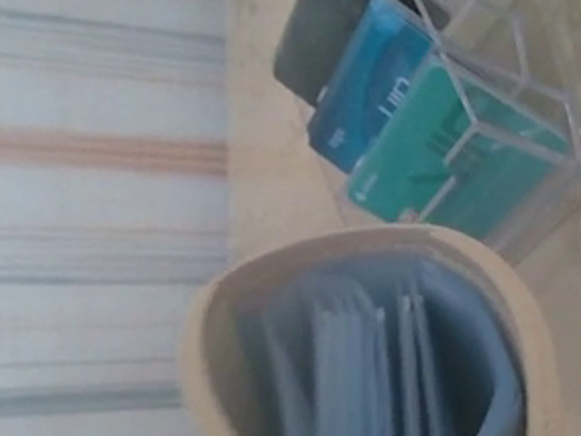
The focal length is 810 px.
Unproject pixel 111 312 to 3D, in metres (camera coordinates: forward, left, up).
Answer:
(0.759, 0.161, -0.088)

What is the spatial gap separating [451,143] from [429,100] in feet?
0.057

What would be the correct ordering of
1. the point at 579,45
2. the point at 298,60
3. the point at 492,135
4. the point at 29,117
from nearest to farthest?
the point at 492,135 < the point at 579,45 < the point at 298,60 < the point at 29,117

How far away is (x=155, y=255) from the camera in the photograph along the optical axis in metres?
0.778

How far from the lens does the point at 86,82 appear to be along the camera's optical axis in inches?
30.76

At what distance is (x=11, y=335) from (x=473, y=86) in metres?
0.575

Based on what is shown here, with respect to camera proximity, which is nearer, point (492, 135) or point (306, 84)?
point (492, 135)

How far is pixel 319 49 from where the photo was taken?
13.37 inches

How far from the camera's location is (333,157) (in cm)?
35.0

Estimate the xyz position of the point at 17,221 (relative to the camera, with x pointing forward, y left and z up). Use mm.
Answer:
(747, 236, -5)

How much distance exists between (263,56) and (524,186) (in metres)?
0.394

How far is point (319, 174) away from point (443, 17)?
24.2 cm

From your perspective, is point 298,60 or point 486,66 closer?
point 486,66

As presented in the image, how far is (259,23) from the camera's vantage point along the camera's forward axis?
65.7 cm

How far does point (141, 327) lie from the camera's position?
30.14 inches

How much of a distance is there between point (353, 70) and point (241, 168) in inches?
15.22

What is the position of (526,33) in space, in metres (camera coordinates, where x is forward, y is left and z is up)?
(0.297, -0.088, 0.069)

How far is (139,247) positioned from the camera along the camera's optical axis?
77.5 cm

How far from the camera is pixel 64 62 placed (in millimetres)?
777

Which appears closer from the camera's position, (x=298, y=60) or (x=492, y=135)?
(x=492, y=135)

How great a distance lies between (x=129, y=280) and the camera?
2.521 ft

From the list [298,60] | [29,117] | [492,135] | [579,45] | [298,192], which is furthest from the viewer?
[29,117]

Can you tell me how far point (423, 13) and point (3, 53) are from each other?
56.7 cm
